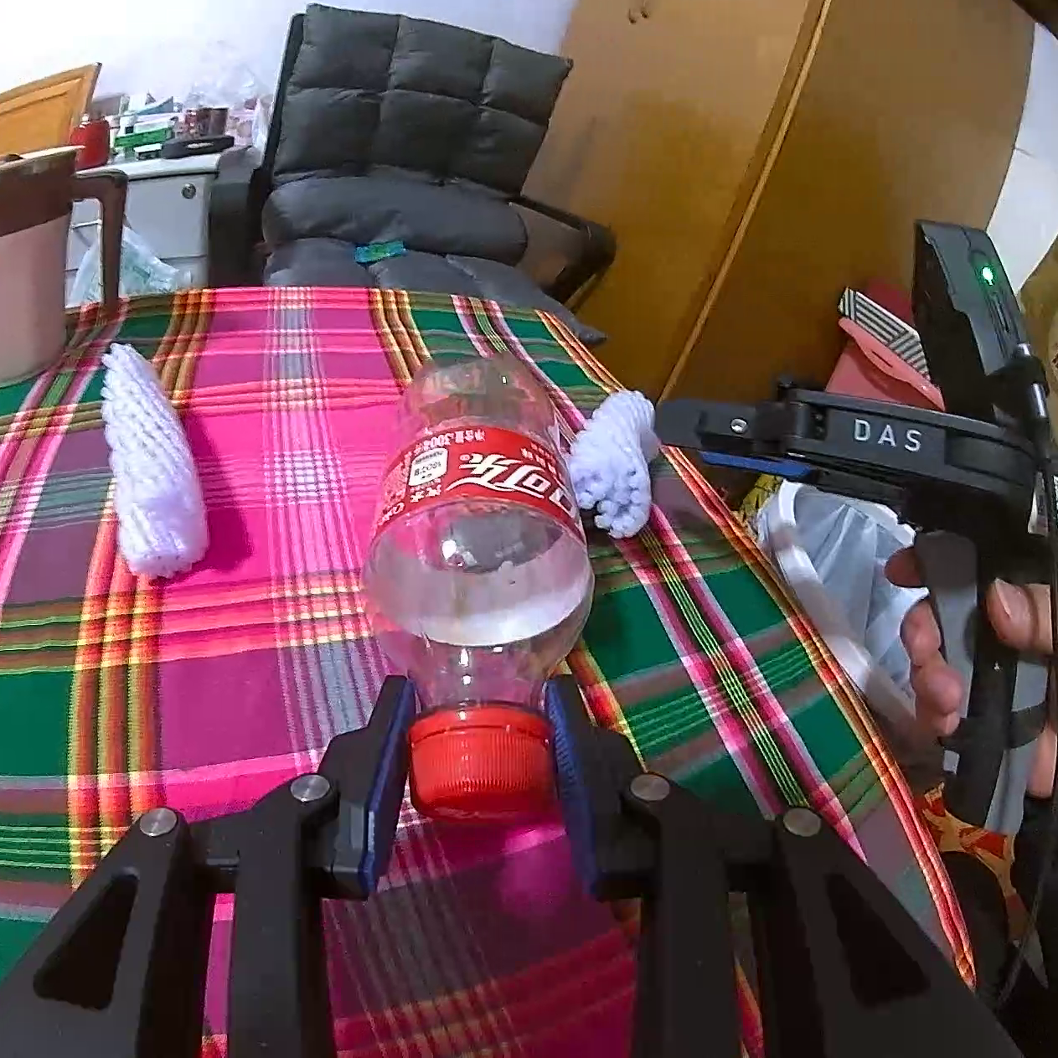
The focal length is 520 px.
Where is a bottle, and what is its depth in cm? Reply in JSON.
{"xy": [477, 571], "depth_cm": 11.1}
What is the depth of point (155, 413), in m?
0.164
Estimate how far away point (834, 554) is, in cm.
36.3
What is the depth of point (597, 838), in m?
0.069
